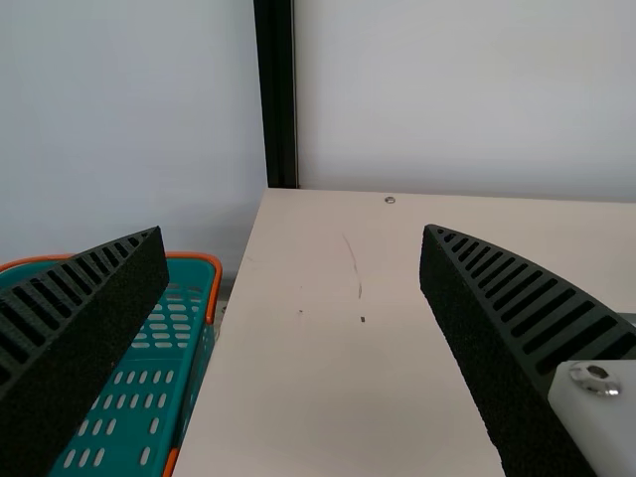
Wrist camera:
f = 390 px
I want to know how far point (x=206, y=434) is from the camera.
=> The depth of point (x=206, y=434) is 27.7 centimeters.
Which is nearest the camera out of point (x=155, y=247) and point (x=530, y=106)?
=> From the camera's viewpoint, the closer of point (x=155, y=247) and point (x=530, y=106) is point (x=155, y=247).
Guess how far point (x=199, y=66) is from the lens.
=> The scene depth at point (x=199, y=66) is 48.2 centimeters.
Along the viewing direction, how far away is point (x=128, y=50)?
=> Relative to the camera, point (x=128, y=50) sits at a depth of 47.4 centimeters.
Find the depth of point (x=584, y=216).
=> Along the camera's viewing axis, point (x=584, y=216) is 49.6 centimeters out.
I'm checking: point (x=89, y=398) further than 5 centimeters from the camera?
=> Yes
